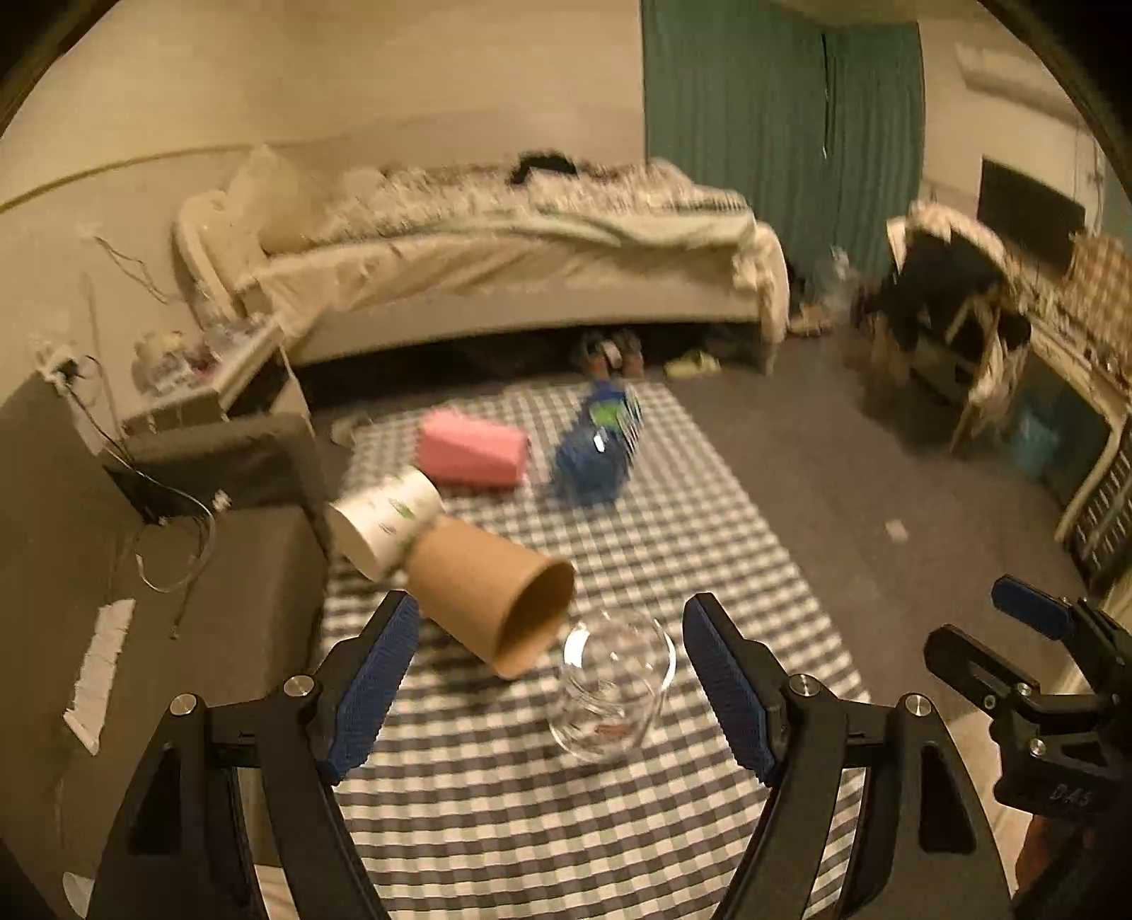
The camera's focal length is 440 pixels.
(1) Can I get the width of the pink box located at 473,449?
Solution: about 7 cm
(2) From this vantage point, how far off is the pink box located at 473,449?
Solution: about 39 cm
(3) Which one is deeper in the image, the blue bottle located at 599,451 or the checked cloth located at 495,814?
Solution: the blue bottle
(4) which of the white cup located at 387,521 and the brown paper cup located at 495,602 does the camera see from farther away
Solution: the white cup
